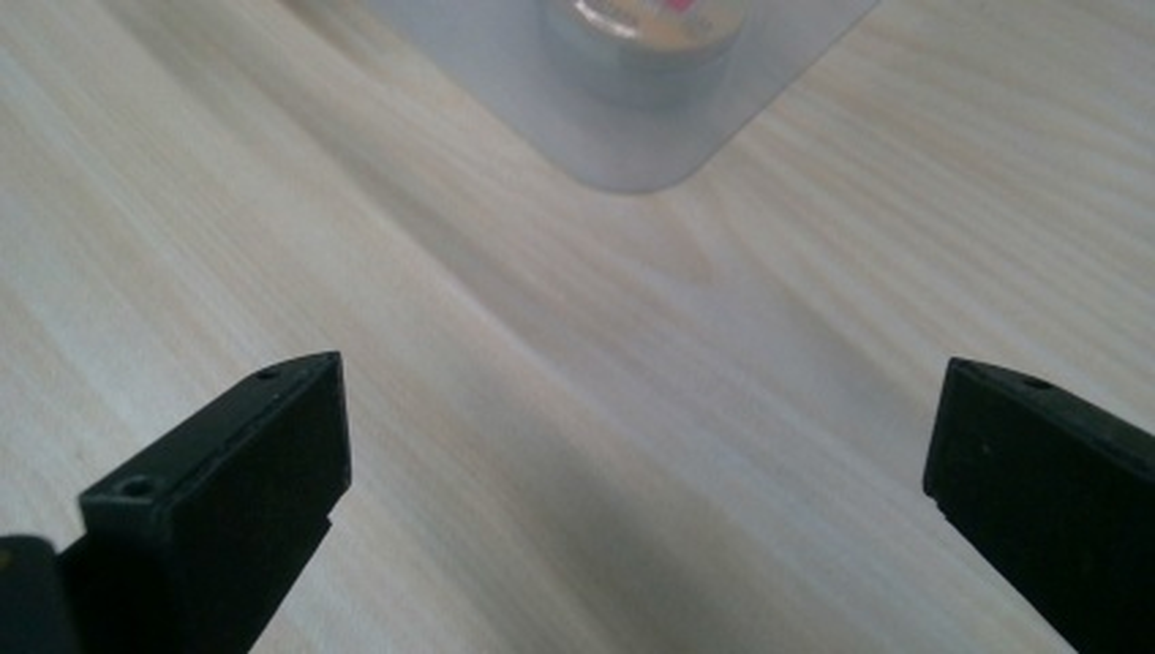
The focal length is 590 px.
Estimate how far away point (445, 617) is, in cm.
13.5
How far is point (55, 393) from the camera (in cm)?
14.9
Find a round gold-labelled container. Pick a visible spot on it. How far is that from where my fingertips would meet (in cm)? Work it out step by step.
Where the fingertips would meet: pixel (623, 361), depth ≈ 11.2 cm
Round gold-labelled container: pixel (644, 47), depth ≈ 18.0 cm
Forward = object depth - fingertip depth = 18.0 - 11.2 = 6.8 cm
Right of the fingertips ≈ 1.2 cm
Down from the fingertips ≈ -9.1 cm
Distance = √(forward² + right² + down²) = √(6.8² + 1.2² + (-9.1)²) = 11.4 cm
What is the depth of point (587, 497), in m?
0.145
